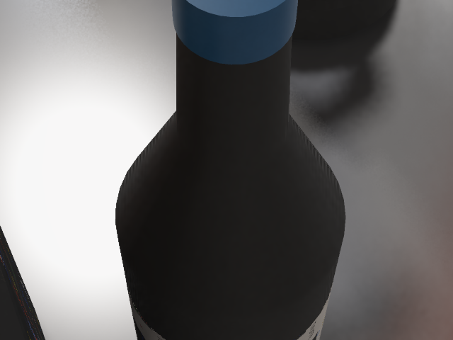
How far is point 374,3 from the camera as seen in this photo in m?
0.577

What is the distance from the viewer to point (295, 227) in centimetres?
28.6

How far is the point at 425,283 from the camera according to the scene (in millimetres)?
507

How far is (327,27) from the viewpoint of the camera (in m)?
0.579

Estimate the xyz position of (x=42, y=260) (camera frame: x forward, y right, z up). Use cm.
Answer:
(51.3, -9.8, -4.8)

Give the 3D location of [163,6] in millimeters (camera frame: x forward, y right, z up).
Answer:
(606, -39, 103)

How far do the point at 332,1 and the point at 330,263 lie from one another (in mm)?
290

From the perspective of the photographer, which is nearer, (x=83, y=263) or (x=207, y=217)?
(x=207, y=217)

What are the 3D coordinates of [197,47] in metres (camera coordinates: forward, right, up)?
(0.224, -0.007, 0.029)

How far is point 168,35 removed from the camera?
593 mm

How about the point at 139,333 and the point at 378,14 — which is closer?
the point at 139,333

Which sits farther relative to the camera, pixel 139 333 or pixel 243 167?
pixel 139 333

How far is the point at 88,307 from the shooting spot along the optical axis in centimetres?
49.9

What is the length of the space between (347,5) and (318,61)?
3.9cm

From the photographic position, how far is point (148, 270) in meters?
0.299

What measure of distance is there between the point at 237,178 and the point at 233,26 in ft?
0.206

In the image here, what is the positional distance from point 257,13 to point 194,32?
0.056 ft

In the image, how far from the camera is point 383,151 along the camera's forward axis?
21.66 inches

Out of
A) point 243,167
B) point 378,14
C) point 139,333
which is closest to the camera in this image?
point 243,167

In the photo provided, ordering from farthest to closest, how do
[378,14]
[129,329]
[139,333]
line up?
[378,14], [129,329], [139,333]

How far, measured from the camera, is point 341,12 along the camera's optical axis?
56.9 cm

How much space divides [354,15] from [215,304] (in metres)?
0.322

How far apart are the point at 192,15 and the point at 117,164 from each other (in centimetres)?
33.5
